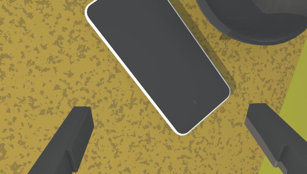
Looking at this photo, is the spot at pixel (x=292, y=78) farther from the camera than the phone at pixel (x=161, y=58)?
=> yes
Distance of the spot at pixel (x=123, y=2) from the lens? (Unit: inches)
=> approximately 6.9 inches
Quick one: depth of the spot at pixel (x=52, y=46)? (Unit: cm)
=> approximately 17.3 centimeters
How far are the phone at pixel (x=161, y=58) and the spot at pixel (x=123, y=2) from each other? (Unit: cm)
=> approximately 6.1 centimeters
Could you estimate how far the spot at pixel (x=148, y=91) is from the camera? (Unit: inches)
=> approximately 7.2 inches
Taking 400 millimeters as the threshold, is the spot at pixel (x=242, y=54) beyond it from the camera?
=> no
